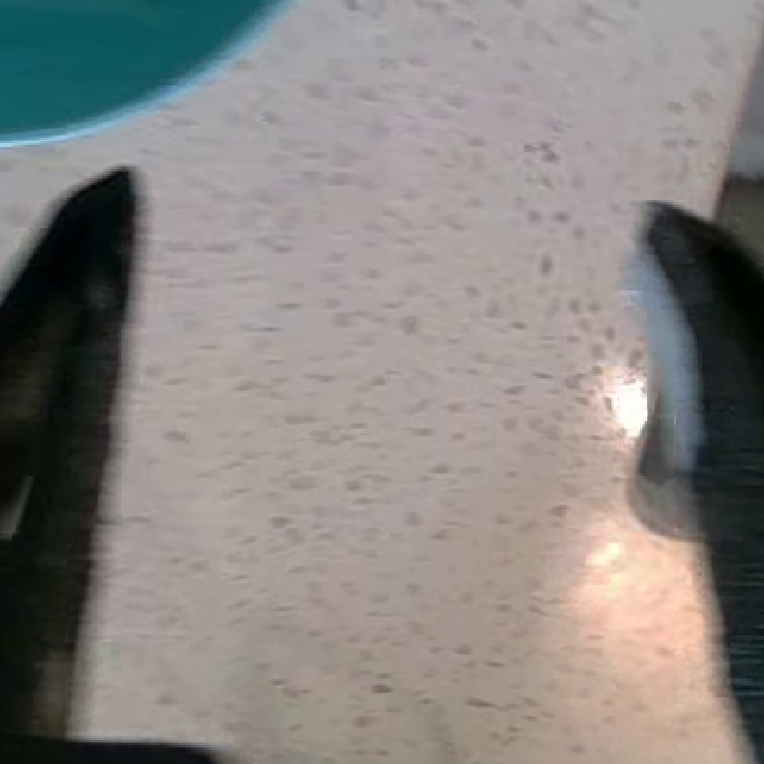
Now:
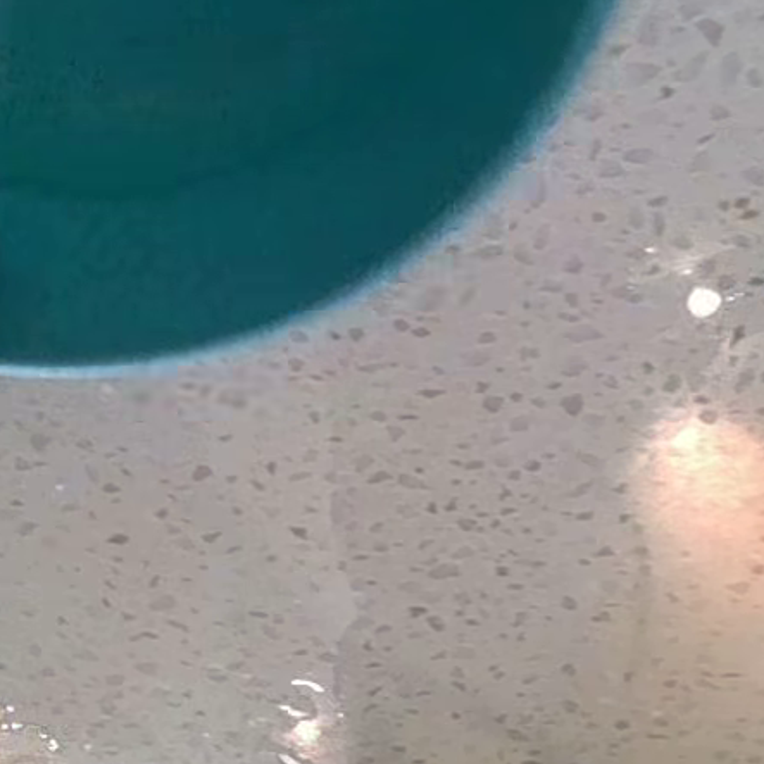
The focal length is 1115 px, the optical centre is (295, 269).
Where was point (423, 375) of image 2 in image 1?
[284, 289]
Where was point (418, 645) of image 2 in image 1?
[280, 558]
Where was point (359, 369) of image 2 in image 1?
[230, 280]
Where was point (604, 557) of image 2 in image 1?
[442, 476]
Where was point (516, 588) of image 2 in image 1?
[366, 503]
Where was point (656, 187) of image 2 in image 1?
[474, 129]
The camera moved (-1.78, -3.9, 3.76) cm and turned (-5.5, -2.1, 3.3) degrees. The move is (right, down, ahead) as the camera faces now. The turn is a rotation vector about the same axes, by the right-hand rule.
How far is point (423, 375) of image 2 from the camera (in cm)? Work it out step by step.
Same point in image 1: (284, 289)
Lens distortion: small
Corrected for the turn = (284, 289) rotated by (5.5, 2.1, -3.3) degrees = (323, 181)
Parallax in y = 181 − 375 = -194 px
Pixels from centre = 181 − 269 = -88 px
Depth = (focal length × move down − pixels from centre × move ahead) / parallax = (1115 × (-3.9) − (-88) × 3.76) / (-194) = (-4348.5 − (-330.88)) / (-194) = -4017.62 / (-194) = 20.7 cm
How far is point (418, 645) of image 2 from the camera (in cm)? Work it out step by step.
Same point in image 1: (280, 558)
Lens distortion: small
Corrected for the turn = (280, 558) rotated by (5.5, 2.1, -3.3) degrees = (334, 446)
Parallax in y = 446 − 645 = -199 px
Pixels from centre = 446 − 269 = 177 px
Depth = (focal length × move down − pixels from centre × move ahead) / parallax = (1115 × (-3.9) − 177 × 3.76) / (-199) = (-4348.5 − 665.52) / (-199) = -5014.02 / (-199) = 25.2 cm
